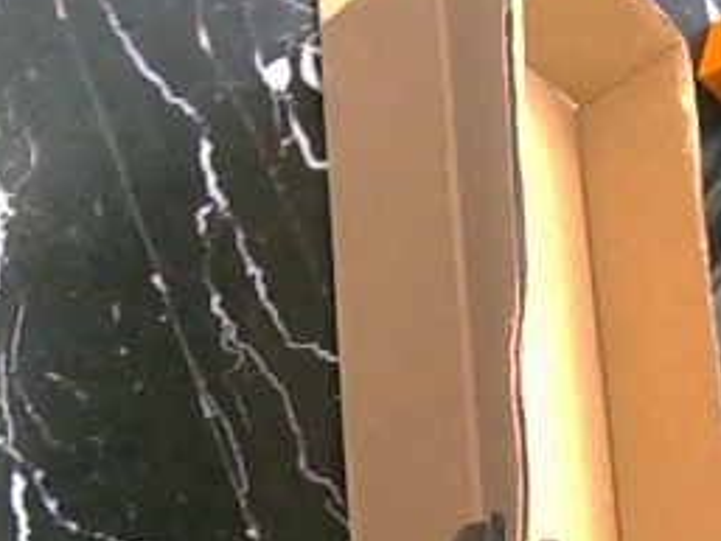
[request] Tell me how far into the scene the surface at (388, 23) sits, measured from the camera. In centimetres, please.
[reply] Somewhere near 27.0 cm.
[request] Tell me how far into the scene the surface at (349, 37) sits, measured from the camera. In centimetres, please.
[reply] Somewhere near 28.4 cm.
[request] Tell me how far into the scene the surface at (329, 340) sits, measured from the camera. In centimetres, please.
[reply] Somewhere near 27.3 cm.
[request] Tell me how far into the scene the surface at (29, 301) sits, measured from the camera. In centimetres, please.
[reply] Somewhere near 23.7 cm.
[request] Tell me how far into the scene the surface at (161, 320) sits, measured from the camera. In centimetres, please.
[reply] Somewhere near 25.1 cm.
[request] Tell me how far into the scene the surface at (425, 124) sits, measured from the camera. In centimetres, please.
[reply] Somewhere near 25.0 cm.
